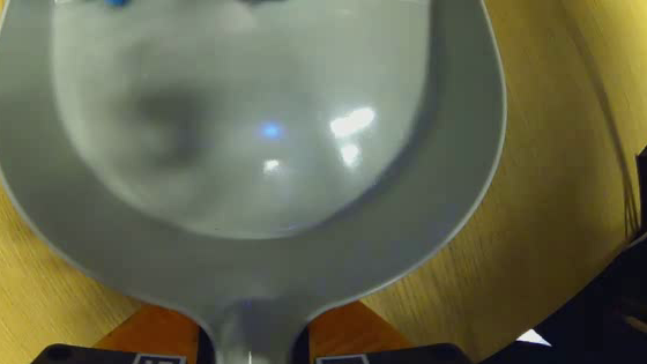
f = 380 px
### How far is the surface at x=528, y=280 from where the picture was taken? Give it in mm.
Roughly 210 millimeters

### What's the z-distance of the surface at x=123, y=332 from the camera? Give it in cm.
Roughly 9.1 centimeters

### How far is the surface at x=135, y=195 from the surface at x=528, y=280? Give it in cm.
Roughly 23.5 centimeters

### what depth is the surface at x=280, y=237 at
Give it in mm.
Roughly 148 millimeters

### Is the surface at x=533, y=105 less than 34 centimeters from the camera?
Yep

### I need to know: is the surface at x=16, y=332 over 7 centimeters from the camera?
Yep

